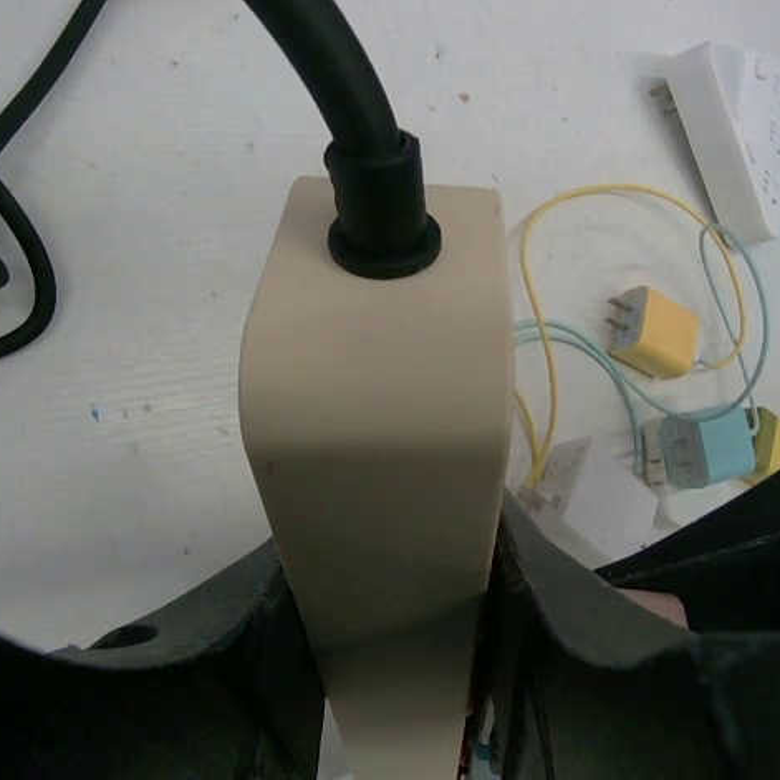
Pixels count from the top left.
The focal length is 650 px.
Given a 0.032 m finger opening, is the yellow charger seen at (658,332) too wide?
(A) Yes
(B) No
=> (A)
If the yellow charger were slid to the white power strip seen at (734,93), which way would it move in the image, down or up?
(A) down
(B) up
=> (B)
